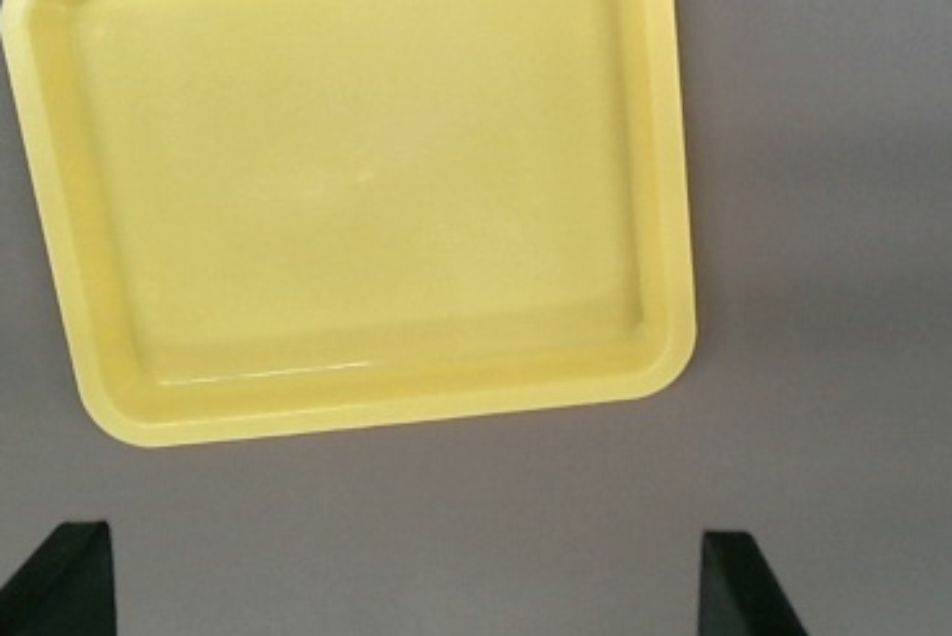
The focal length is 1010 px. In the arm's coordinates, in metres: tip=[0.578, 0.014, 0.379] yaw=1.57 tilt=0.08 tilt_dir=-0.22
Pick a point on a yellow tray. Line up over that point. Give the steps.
Yellow tray: pixel (359, 167)
Spot straight below the gripper: (468, 157)
Error right in the picture ~ -0.059 m
Error up in the picture ~ -0.004 m
Picture right, in the arm's axes = (cos(yaw), sin(yaw)) = (cos(1.57), sin(1.57)) = (0.001, 1.000)
Picture up, in the arm's axes = (-sin(yaw), cos(yaw)) = (-1.000, 0.001)
Move = error right * picture right + error up * picture up = -0.059 * (0.001, 1.000) + (-0.004) * (-1.000, 0.001) = (0.004, -0.059) m
New position = tip + move = (0.578, 0.014) + (0.004, -0.059) = (0.582, -0.045) m
Length of the move = sqrt(0.004**2 + (-0.059)**2) = 0.059 m
Lined up before moving (within 0.02 m)? 0.059 >= 0.02, so no
